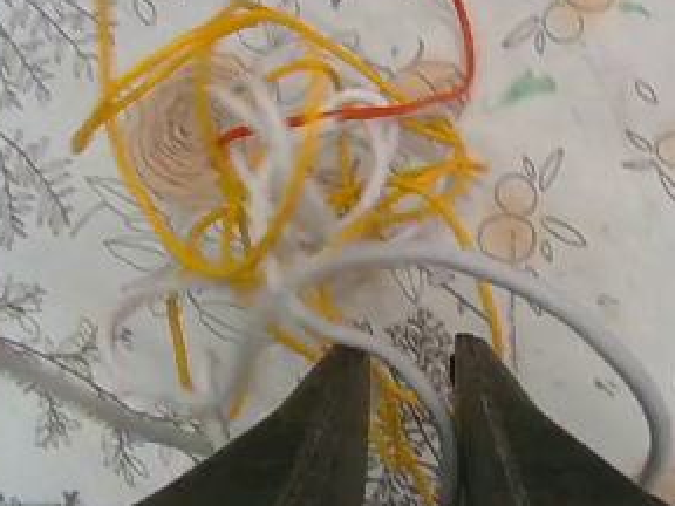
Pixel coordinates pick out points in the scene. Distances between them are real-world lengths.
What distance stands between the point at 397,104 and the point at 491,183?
0.096ft

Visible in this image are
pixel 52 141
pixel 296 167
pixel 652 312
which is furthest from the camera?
pixel 52 141

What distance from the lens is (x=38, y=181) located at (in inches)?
9.40

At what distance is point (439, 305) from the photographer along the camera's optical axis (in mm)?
206

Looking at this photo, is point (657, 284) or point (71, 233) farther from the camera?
point (71, 233)

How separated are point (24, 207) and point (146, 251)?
1.41 inches

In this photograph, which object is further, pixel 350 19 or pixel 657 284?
pixel 350 19

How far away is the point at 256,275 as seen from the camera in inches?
8.58

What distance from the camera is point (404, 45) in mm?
217

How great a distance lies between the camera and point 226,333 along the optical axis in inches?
8.64

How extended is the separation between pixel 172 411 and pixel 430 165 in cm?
8.4

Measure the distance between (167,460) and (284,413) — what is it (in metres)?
0.120

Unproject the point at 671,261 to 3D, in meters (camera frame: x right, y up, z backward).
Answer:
(0.073, -0.002, -0.195)

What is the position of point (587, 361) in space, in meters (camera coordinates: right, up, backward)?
(0.054, -0.024, -0.197)

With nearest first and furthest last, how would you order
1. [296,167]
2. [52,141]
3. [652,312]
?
[652,312] < [296,167] < [52,141]

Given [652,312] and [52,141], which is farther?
[52,141]

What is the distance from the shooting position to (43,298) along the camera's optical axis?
0.234 meters

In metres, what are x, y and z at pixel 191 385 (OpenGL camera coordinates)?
(-0.034, -0.031, -0.221)

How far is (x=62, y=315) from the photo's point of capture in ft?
0.761

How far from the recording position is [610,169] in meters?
0.201

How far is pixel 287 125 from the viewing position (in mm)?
221

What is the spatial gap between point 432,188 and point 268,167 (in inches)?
1.55

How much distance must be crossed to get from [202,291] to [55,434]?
5.0 cm
